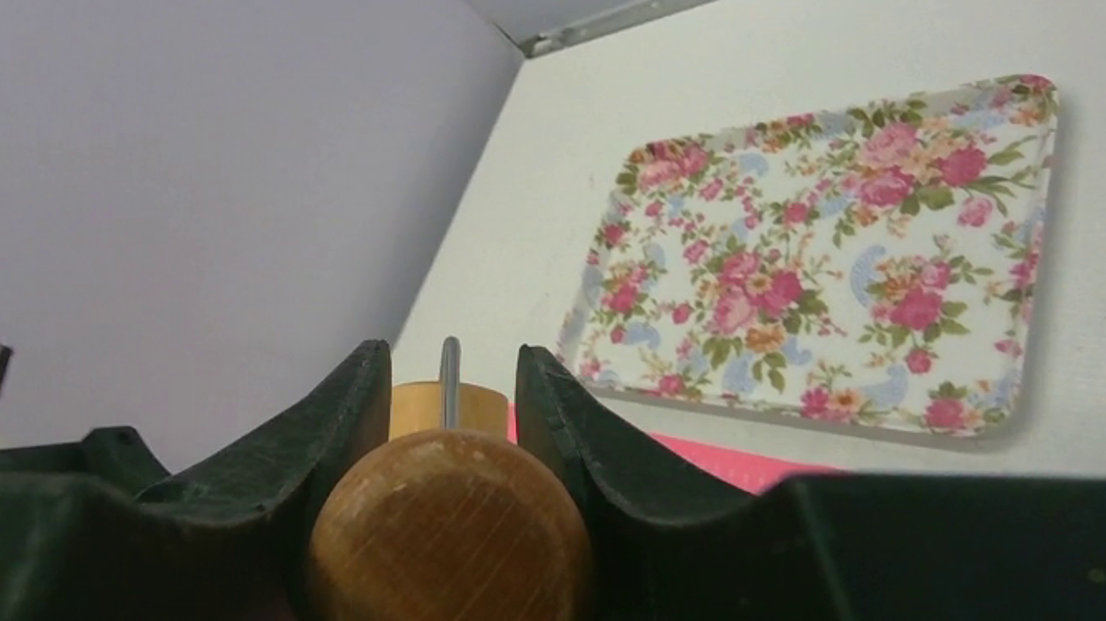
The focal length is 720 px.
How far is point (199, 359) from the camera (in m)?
0.677
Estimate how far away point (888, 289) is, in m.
0.400
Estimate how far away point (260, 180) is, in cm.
71.3
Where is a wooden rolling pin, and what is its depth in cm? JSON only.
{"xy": [450, 567], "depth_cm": 6.7}
